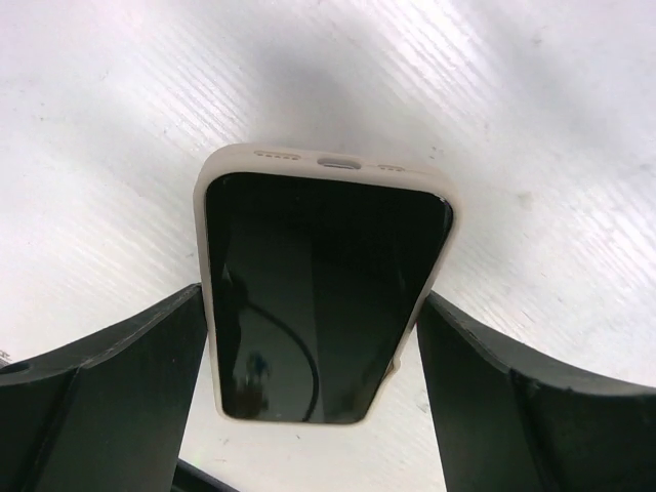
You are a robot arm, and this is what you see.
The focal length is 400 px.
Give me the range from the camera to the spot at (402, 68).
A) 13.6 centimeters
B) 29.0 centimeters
A) 13.6 centimeters
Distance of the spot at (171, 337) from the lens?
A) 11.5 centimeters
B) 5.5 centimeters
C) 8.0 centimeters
A) 11.5 centimeters
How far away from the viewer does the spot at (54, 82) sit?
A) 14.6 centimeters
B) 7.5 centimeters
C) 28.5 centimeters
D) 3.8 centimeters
A) 14.6 centimeters
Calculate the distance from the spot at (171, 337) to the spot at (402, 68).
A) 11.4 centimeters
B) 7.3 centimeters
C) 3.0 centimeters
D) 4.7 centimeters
A) 11.4 centimeters
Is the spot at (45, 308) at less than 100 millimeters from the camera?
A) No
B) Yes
A) No
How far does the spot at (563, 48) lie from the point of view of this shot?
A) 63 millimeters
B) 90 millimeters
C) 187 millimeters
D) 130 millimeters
D) 130 millimeters
